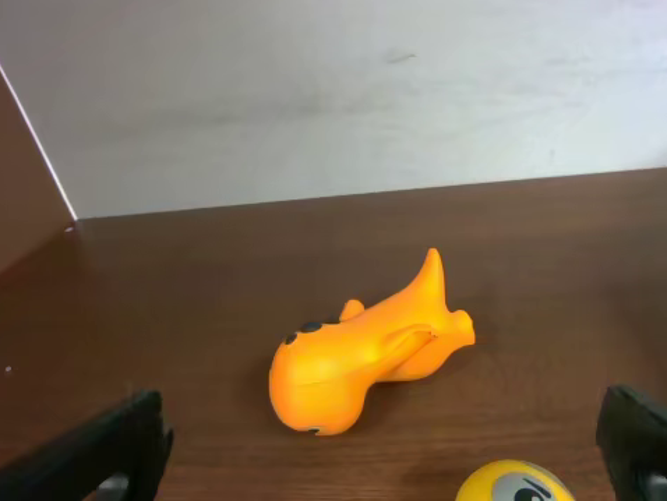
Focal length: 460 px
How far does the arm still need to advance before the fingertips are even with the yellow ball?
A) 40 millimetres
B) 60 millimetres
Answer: B) 60 millimetres
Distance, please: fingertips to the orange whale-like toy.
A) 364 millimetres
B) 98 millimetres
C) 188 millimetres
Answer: C) 188 millimetres
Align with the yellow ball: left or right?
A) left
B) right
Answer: B) right
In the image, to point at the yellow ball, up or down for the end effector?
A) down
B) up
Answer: A) down
